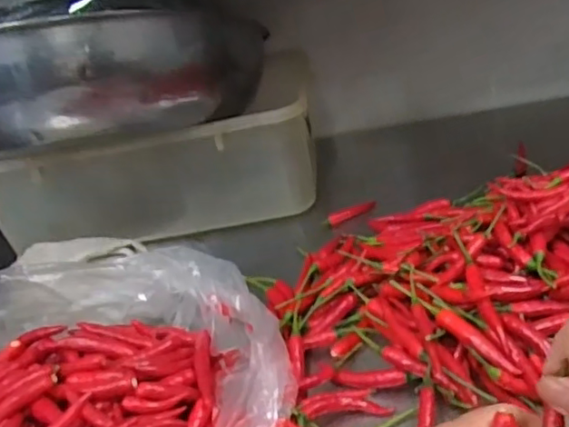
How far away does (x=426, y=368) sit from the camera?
0.390 m

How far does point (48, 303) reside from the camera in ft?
1.516

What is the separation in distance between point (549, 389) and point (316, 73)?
60.6 cm

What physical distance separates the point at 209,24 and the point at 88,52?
0.112 metres

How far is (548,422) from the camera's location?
25.3cm

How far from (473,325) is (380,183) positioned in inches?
18.78

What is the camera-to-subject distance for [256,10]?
72.5 cm

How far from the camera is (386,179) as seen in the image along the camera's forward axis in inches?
33.82

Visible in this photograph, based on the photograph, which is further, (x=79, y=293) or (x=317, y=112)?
(x=317, y=112)

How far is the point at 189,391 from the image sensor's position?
0.395 metres

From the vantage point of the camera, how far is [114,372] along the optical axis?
404 mm

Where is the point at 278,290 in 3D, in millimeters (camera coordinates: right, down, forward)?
(-5, 67, 533)

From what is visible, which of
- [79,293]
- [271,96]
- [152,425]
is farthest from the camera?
[271,96]

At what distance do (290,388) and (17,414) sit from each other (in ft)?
0.538

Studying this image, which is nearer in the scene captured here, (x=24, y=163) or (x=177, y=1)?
(x=177, y=1)

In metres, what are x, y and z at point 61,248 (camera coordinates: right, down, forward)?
(-0.221, 0.035, 0.631)

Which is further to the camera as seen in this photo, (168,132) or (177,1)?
(168,132)

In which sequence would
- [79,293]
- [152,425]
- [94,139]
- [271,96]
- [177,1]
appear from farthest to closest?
1. [271,96]
2. [94,139]
3. [177,1]
4. [79,293]
5. [152,425]

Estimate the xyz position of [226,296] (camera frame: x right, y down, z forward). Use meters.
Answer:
(-0.043, 0.063, 0.465)

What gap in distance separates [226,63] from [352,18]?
0.265 m

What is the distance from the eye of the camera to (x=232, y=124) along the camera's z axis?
606 mm

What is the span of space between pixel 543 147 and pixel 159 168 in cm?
54.9

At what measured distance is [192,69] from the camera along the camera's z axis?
0.595 meters
